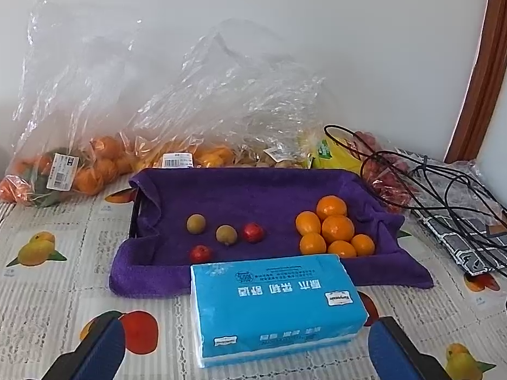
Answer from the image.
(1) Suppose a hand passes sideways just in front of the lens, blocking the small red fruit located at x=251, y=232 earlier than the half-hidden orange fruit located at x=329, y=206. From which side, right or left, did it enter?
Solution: left
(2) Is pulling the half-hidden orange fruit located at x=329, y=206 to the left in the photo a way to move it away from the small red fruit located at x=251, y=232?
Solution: no
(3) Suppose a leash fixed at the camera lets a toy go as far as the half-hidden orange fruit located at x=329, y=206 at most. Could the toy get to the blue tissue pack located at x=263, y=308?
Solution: yes
